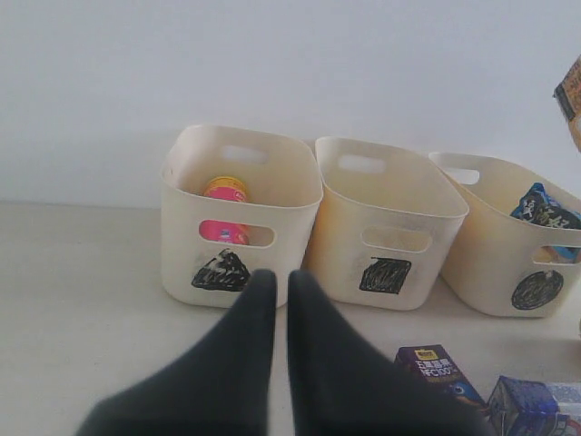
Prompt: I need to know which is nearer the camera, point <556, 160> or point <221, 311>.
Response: point <221, 311>

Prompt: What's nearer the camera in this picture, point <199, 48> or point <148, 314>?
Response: point <148, 314>

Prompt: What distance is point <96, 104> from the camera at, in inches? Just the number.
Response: 23.4

